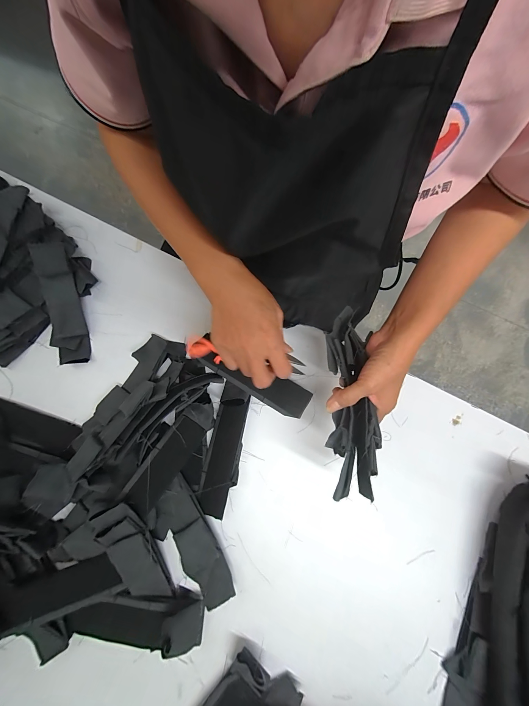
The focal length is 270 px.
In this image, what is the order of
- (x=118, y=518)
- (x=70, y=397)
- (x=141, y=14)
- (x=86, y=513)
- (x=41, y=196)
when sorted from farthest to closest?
(x=41, y=196) → (x=70, y=397) → (x=86, y=513) → (x=118, y=518) → (x=141, y=14)

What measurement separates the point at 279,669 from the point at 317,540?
0.499ft

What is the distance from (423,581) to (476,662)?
0.09 metres

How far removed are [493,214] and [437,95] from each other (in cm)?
19.5

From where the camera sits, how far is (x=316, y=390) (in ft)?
1.43

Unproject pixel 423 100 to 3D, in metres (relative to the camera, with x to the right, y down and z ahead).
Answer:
(0.073, -0.116, 0.124)

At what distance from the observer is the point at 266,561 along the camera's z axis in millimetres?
378

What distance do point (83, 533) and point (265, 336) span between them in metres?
0.36

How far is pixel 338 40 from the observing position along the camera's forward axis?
119 mm

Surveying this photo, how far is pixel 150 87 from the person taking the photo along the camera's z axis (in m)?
0.17

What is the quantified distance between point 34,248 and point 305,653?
68.9 cm

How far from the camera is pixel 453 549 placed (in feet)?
1.27

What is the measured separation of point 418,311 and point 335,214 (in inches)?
6.35

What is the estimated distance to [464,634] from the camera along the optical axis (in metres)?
0.36

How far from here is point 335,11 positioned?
0.412 feet

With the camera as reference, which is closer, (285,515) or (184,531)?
(184,531)

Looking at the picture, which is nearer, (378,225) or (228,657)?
(378,225)

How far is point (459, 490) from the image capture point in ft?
1.34

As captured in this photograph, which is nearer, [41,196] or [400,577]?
[400,577]

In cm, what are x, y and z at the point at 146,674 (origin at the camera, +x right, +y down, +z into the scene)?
(-14.9, 40.5, 34.0)

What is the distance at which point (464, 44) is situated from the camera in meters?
0.11

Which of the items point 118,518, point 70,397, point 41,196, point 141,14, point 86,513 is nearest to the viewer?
point 141,14

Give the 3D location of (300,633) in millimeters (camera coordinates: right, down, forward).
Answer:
(47, 371, 357)
